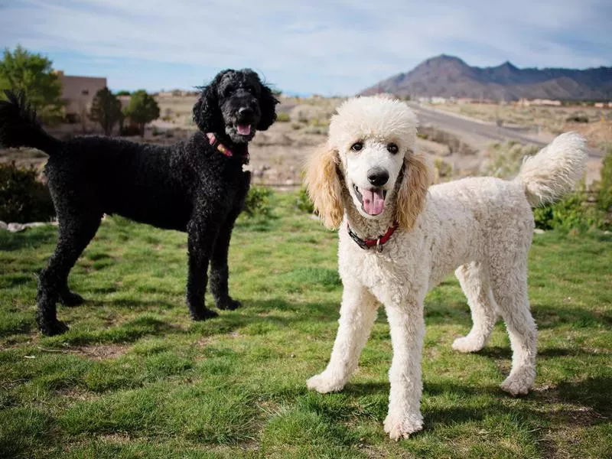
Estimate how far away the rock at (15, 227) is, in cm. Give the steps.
Edges: (6, 227), (25, 227)
Real span ≈ 33.3 cm
Span in pixels = 25 − 6 = 19 px
Focal length ≈ 430 px
Distance from the camera = focal length × real span ÷ span in pixels = 430 × 33.3 ÷ 19 = 753.6 cm
